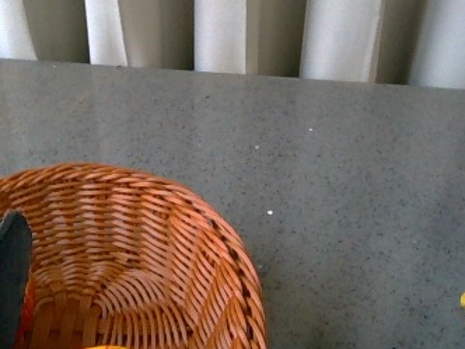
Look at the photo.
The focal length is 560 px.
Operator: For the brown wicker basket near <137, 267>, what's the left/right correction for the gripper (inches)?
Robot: left 2.1 inches
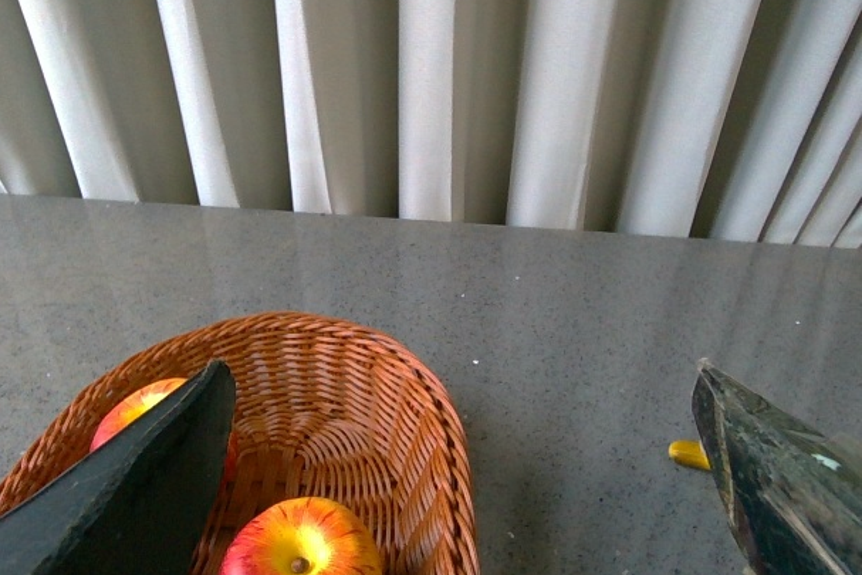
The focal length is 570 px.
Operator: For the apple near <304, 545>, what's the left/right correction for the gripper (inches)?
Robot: left 2.1 inches
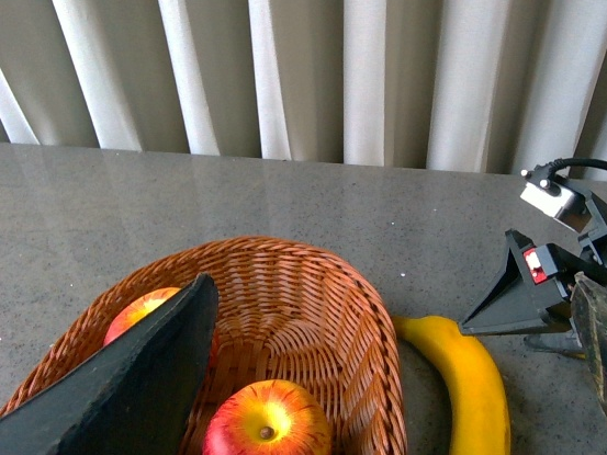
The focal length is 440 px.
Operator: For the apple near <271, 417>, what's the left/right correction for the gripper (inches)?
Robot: left 2.1 inches
